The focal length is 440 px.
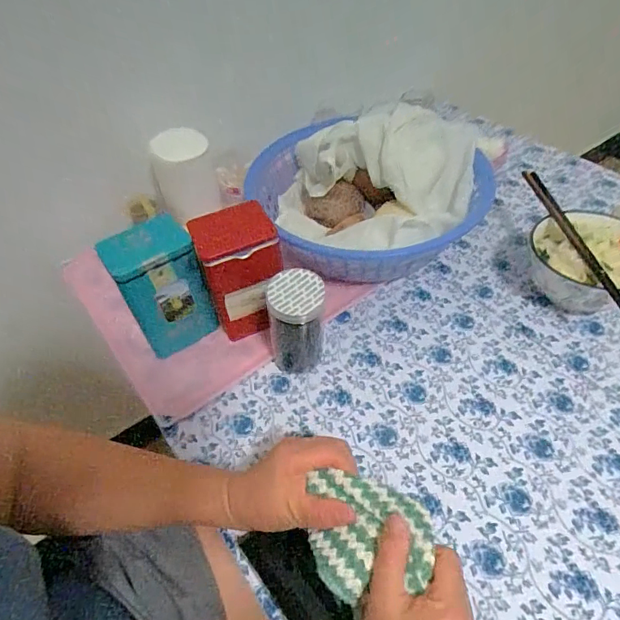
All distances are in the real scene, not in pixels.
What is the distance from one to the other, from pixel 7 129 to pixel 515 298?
0.67 meters

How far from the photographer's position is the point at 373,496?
316mm

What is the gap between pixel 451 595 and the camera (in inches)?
10.60

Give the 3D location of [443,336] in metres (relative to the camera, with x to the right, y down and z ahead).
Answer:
(0.160, 0.032, 0.519)

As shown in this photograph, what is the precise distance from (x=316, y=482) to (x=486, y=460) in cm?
19.0

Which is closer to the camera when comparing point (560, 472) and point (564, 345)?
point (560, 472)

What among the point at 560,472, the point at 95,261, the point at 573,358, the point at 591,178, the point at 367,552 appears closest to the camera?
the point at 367,552

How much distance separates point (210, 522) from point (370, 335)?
274mm

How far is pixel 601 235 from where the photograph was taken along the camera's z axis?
52.2cm

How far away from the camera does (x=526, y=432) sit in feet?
1.44

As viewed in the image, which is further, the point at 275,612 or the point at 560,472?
the point at 560,472

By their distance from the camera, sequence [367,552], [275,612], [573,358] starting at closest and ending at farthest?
1. [367,552]
2. [275,612]
3. [573,358]

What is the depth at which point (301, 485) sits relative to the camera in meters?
0.33

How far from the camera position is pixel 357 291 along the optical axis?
1.884ft

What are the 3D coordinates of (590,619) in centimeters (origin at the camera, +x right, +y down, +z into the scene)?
(22.0, 24.2, 34.1)

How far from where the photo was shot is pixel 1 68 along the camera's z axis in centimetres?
47.9

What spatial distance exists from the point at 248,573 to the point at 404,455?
0.582ft

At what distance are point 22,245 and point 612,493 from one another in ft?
2.52

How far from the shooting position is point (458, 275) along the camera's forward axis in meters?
0.59

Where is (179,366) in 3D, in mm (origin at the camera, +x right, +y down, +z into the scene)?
(-156, 68, 522)

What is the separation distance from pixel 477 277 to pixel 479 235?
0.09 m

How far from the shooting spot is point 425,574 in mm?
287
